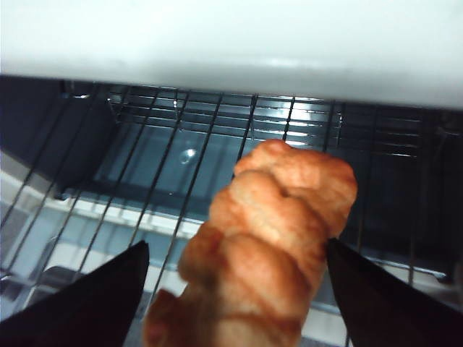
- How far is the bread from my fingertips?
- 0.5 inches
